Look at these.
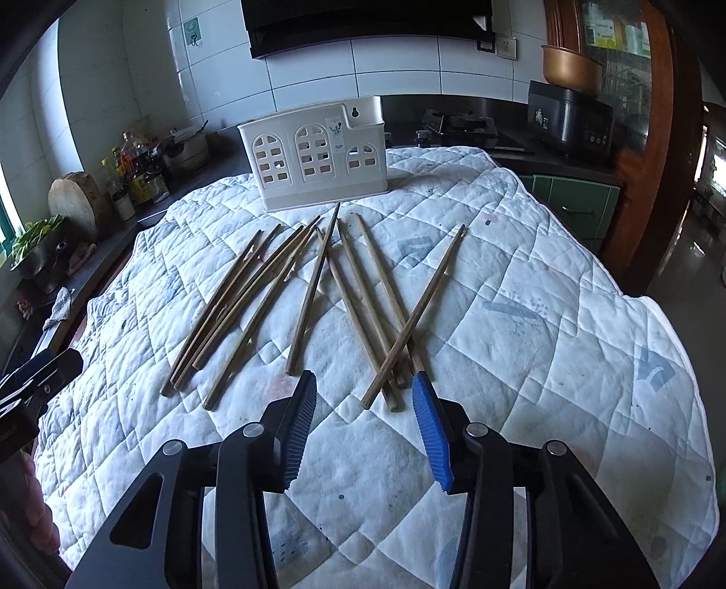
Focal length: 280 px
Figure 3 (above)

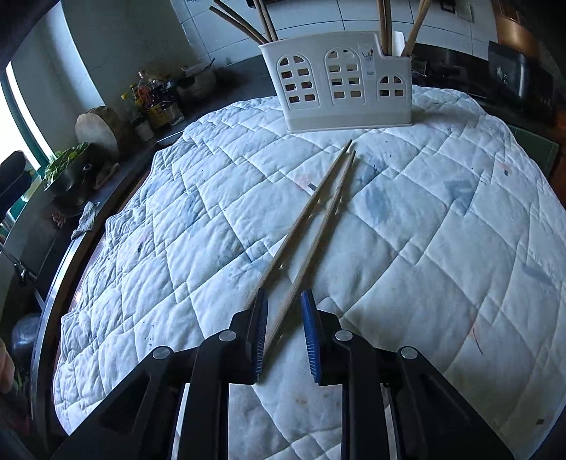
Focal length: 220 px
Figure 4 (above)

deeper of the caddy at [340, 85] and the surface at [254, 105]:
the surface at [254, 105]
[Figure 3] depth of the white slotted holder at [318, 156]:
0.329 meters
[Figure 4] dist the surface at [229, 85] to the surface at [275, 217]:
1.029 meters
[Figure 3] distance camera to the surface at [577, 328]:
0.186 meters
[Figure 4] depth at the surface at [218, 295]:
0.164 meters
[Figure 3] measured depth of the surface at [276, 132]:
0.297 meters
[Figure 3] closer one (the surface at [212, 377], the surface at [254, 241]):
the surface at [212, 377]
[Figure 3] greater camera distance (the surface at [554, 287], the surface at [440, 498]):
the surface at [554, 287]
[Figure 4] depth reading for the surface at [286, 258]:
0.168 meters
